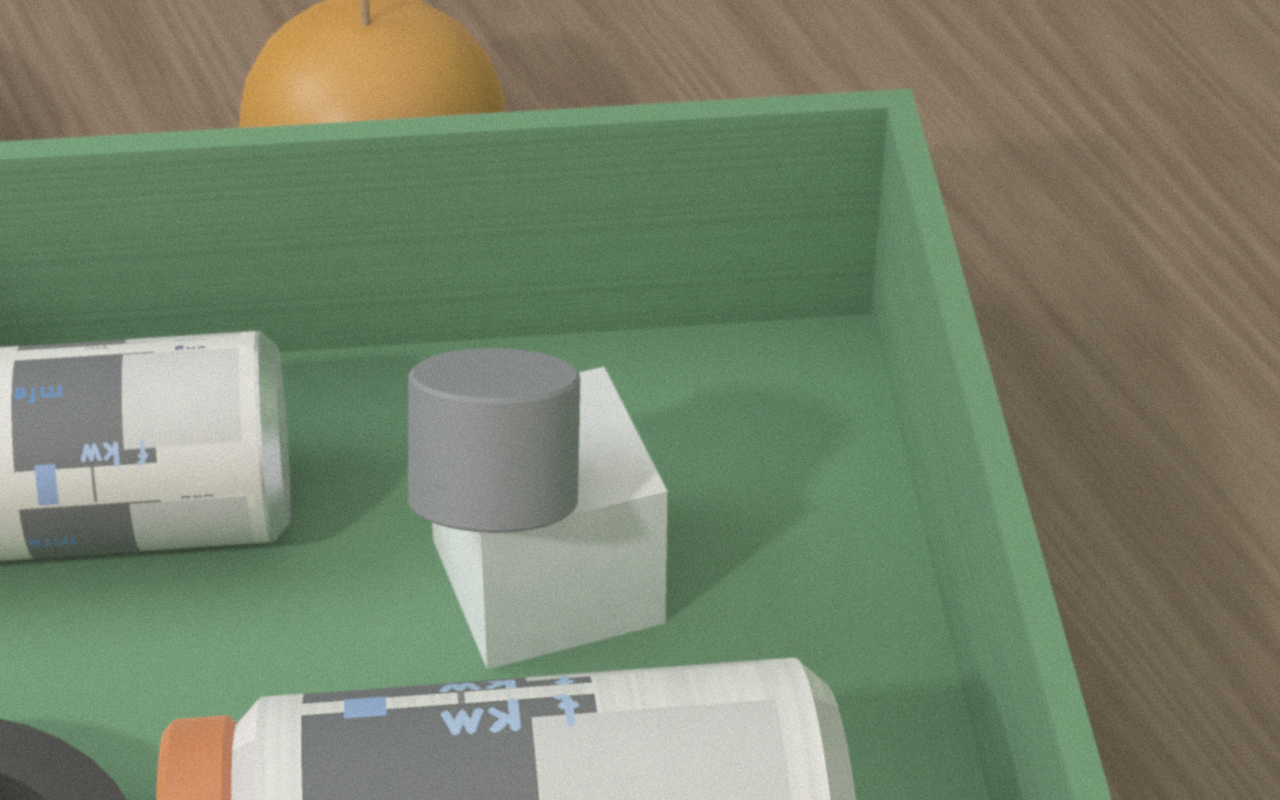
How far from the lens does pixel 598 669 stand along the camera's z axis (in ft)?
2.30

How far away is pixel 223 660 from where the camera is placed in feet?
2.30

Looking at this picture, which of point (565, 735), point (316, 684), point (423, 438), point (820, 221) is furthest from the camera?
point (820, 221)

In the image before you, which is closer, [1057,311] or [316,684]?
[316,684]

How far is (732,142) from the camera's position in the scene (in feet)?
2.46

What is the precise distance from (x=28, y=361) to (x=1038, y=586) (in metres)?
0.26

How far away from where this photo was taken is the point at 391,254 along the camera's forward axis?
0.77m

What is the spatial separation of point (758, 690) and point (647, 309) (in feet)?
0.71

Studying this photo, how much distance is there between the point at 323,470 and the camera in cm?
75.1

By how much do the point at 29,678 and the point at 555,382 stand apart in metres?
0.16

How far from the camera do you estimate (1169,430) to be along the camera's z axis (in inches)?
30.22

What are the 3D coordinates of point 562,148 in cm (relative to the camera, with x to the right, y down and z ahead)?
(-2.0, -6.5, 74.6)

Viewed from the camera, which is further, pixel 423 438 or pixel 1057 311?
pixel 1057 311

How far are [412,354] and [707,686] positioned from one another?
0.723 ft

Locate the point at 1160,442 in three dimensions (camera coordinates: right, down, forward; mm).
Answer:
(139, 11, 764)

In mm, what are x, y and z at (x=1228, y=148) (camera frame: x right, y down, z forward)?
(176, -75, 857)

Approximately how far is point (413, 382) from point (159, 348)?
3.53 inches

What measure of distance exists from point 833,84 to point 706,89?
1.54 inches

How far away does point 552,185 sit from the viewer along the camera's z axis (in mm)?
754

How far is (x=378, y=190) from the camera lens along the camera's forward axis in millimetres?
749

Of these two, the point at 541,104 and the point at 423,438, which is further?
the point at 541,104

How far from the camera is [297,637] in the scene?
708mm

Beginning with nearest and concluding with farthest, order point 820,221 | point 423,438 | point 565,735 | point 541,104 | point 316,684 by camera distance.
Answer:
point 565,735, point 423,438, point 316,684, point 820,221, point 541,104
